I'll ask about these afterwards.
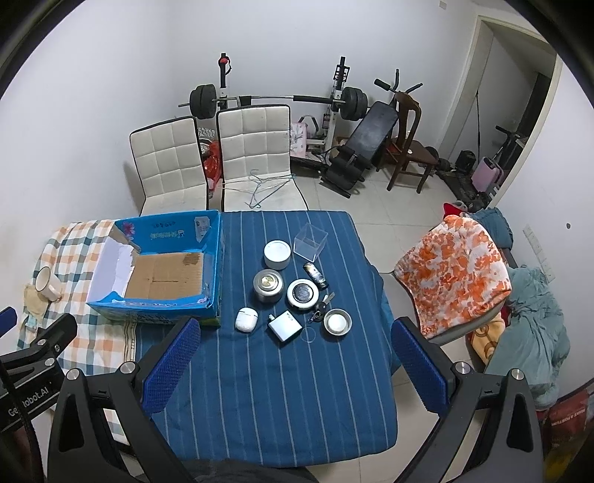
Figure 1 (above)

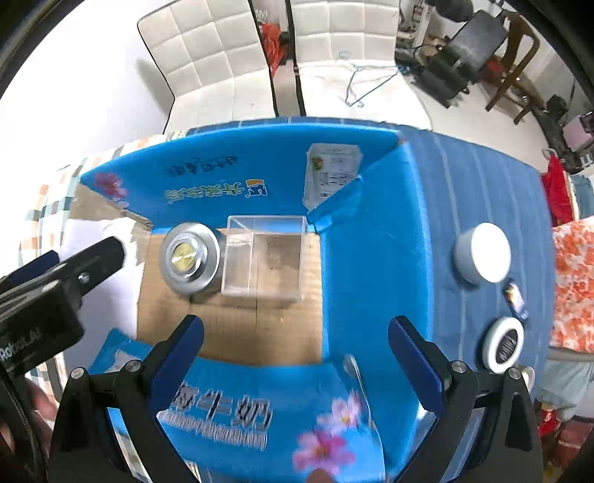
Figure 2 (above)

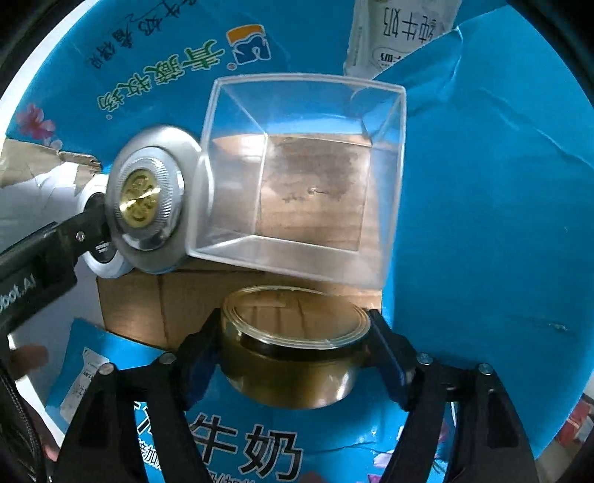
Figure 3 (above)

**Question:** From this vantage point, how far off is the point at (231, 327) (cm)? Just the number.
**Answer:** 8.7

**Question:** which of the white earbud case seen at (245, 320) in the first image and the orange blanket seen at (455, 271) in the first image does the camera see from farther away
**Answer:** orange blanket

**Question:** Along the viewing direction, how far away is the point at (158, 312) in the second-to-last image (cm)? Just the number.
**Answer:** 21.2

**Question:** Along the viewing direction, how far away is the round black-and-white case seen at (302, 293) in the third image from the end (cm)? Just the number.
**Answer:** 52.6

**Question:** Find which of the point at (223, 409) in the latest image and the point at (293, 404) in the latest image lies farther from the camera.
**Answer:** point at (223, 409) in the latest image

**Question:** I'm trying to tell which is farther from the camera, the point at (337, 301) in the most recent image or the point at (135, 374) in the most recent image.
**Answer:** point at (337, 301) in the most recent image

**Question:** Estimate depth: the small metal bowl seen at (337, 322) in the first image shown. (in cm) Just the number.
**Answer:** 49.5

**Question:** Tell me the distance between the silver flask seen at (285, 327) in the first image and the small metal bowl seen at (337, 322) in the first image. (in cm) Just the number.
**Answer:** 11.8

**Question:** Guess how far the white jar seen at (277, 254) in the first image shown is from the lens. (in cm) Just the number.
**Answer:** 57.3

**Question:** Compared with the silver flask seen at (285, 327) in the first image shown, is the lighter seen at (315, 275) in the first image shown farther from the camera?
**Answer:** yep

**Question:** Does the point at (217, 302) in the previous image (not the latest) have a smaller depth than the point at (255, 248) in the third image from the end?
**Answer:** yep

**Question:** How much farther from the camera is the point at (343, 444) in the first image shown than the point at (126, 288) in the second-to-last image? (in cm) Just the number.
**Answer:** 13.0

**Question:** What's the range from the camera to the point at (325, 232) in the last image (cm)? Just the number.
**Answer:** 11.2

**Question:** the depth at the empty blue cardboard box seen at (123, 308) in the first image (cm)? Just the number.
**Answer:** 37.6

